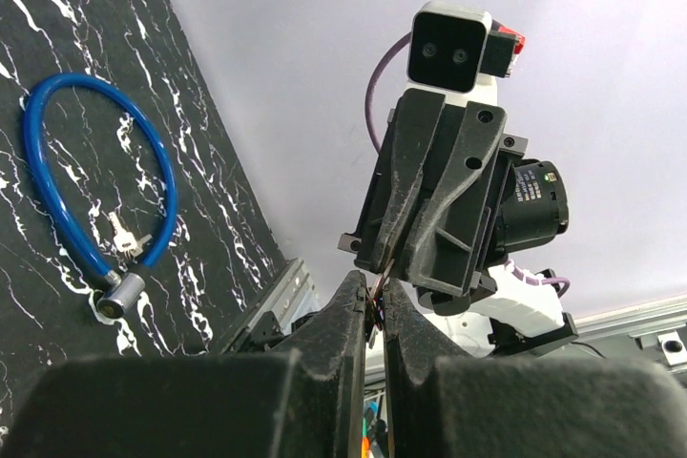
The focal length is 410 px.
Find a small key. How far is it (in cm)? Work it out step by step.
Pixel: (125, 242)
Opposite edges: (110, 213), (129, 251)
Size in the image = √((129 - 110)² + (251 - 213)²) = 42 px
True size ≈ 4.2 cm
Depth = focal length · true size / size in the image = 410 · 4.2 / 42 = 41.0 cm
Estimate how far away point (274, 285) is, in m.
0.704
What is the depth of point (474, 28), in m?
0.225
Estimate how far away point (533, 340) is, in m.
0.519
